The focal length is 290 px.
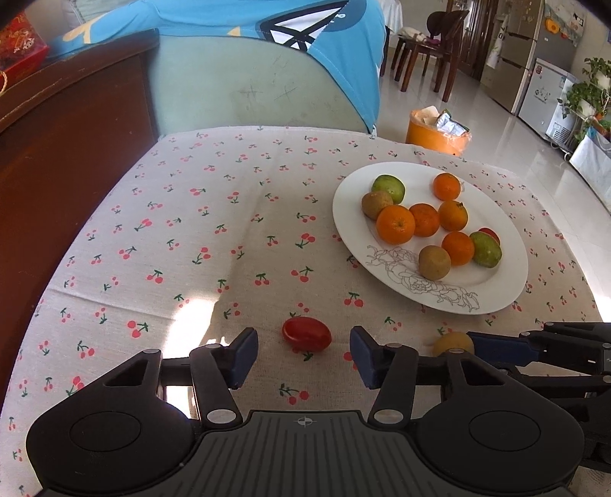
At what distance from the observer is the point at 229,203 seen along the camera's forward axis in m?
0.265

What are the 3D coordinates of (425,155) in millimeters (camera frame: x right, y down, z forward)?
(169, -155, 361)

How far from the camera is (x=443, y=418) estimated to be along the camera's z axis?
54 millimetres

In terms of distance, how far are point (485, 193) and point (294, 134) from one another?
0.271 metres

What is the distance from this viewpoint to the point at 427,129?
2.211 ft

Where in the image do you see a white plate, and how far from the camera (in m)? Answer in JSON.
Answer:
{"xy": [508, 275], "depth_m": 0.214}

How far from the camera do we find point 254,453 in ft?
0.153

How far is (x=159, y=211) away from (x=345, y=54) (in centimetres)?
28.3

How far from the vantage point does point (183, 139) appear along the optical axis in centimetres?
35.0

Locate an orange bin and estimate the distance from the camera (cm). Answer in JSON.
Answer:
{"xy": [437, 134], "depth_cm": 66.3}

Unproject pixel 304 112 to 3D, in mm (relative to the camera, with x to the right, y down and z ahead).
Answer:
(-3, -205, 347)

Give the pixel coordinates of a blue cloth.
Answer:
(219, 19)

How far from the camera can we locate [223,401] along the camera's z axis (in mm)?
67

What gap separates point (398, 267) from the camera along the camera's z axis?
0.215 meters

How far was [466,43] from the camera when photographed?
3.133m

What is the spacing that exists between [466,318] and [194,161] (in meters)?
0.332

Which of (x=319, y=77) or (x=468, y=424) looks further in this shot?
(x=319, y=77)

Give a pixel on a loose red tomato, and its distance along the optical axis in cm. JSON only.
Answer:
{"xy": [306, 333], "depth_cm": 17.1}

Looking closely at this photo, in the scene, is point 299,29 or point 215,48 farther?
point 215,48

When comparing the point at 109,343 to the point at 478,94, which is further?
the point at 478,94

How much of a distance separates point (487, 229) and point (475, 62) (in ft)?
16.190
